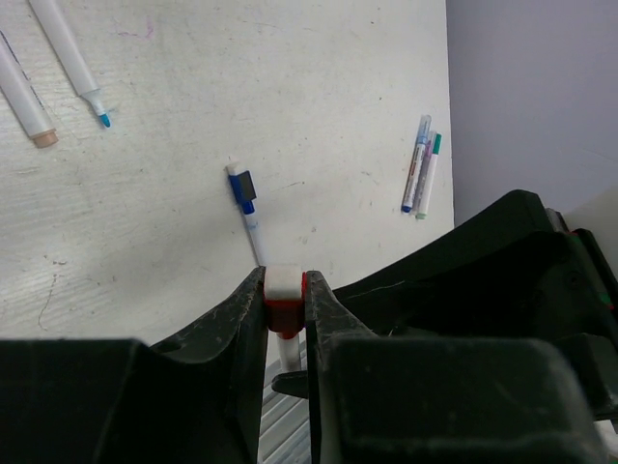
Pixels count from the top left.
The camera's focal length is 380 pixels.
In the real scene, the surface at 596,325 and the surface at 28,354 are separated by 147mm, point to point.
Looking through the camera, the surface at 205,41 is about 269mm away.
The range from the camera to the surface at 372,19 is 408mm.
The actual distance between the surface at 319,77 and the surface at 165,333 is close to 263mm.
